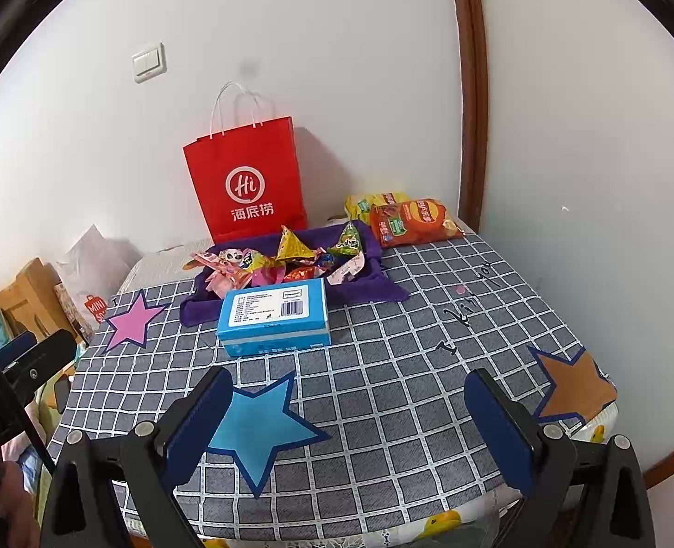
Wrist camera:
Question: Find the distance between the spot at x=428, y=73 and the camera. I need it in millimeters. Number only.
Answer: 571

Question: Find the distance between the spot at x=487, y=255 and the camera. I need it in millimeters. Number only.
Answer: 536

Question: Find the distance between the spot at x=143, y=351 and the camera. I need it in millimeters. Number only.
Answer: 407

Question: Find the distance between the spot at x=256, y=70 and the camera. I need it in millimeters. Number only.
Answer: 515

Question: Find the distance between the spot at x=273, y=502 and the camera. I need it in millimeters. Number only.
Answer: 219

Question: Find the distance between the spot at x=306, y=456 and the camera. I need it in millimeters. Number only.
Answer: 265

